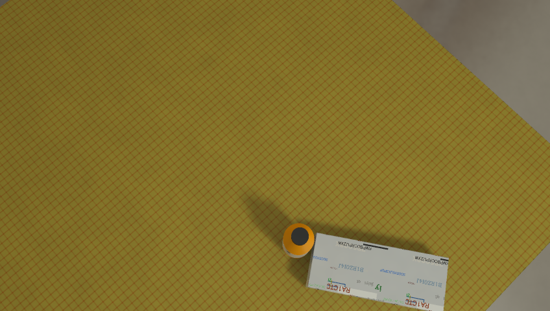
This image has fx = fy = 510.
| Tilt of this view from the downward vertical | 15° |
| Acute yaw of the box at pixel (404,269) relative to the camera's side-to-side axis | 11° |
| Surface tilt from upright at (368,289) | 90° |
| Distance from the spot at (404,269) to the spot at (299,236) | 225 mm |
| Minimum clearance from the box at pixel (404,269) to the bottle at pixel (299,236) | 5 mm |
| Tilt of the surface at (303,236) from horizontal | 0° |
